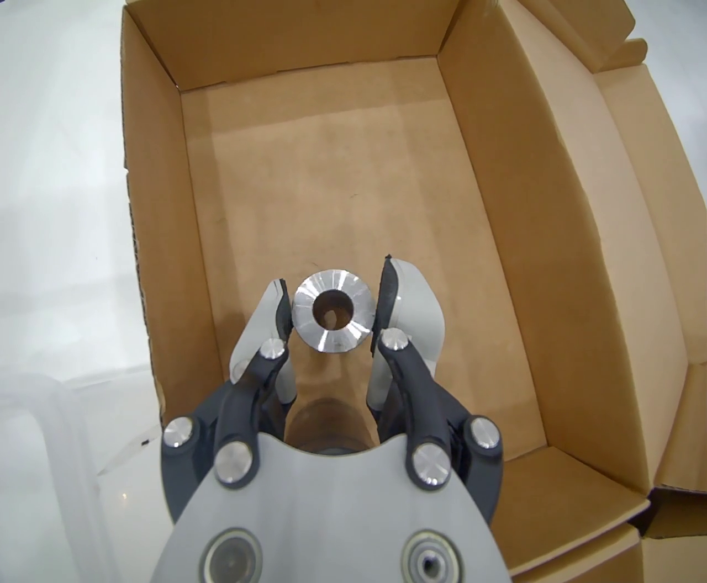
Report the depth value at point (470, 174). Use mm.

189 mm

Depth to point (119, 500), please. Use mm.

152 mm

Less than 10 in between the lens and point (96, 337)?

yep

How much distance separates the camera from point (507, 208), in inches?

6.6 in

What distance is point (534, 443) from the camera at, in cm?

16.9 cm

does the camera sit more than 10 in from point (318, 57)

nope

